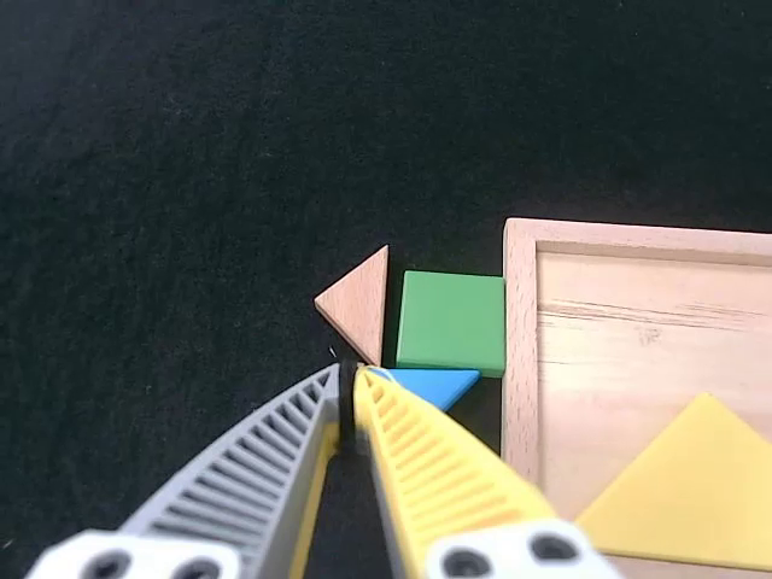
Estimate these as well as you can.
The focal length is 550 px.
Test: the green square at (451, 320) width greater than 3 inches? No
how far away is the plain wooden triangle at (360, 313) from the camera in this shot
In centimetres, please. Estimated at 19.0 centimetres.
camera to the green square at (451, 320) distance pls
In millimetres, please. Depth: 186 millimetres.
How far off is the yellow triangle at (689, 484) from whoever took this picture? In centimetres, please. Around 16.0 centimetres.
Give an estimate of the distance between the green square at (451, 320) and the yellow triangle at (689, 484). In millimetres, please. Roughly 84 millimetres in a straight line.
